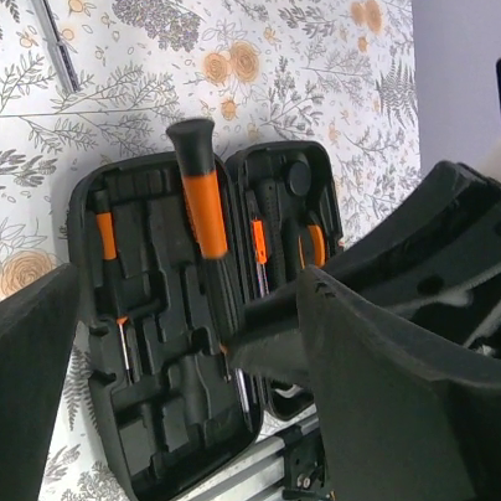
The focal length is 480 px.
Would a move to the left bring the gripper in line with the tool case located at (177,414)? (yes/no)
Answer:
yes
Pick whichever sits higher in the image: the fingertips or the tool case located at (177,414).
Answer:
the fingertips
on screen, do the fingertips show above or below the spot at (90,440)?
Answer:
above
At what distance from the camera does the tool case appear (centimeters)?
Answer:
roughly 36.8 cm
